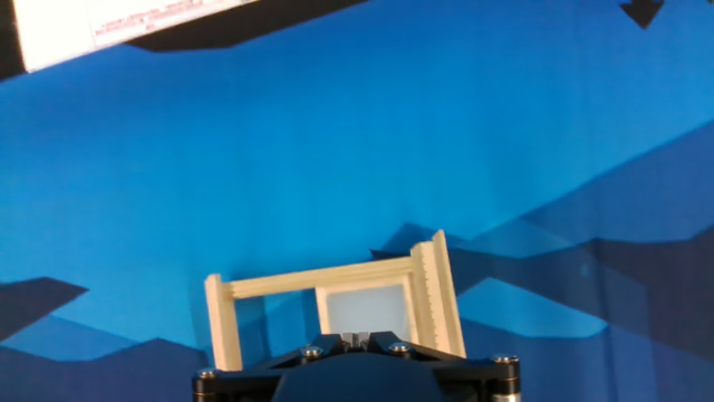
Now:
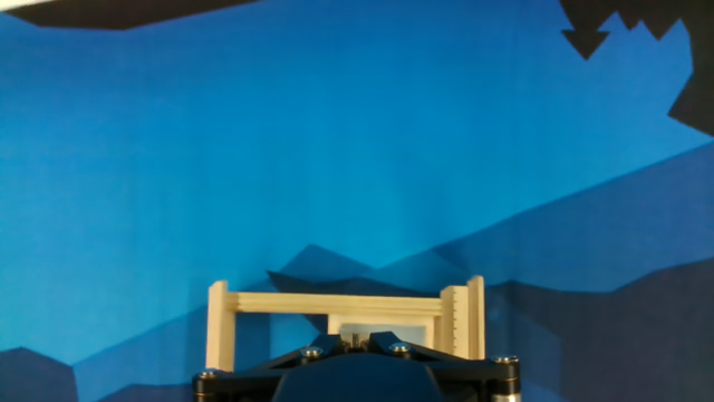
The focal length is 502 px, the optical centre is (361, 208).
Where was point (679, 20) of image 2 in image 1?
out of view
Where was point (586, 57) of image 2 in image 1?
[644, 25]
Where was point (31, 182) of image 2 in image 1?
[157, 187]
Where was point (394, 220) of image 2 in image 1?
[481, 192]
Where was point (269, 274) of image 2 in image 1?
[372, 250]
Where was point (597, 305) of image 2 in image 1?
[677, 253]
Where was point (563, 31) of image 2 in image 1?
[622, 6]
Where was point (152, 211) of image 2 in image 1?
[264, 203]
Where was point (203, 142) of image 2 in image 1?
[303, 138]
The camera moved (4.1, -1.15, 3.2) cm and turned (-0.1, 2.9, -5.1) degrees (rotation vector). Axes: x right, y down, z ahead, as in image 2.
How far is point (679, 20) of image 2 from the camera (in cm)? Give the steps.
In image 1: out of view, so can't triangulate
Depth by eye ≈ 29.6 cm
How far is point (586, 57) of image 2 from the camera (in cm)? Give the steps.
In image 1: (644, 25)
Lens distortion: small
With the camera's turn undone = (644, 25) rotated by (0.1, -2.9, 5.1) degrees = (626, 53)
Disparity in x = 626 − 586 = 40 px
Pixels from centre = 626 − 361 = 265 px
Depth = (focal length × move right − pixels from centre × move ahead) / disparity = (502 × 4.1 − 265 × 3.2) / 40 = (2058.2 − 848) / 40 = 1210.2 / 40 = 30.3 cm
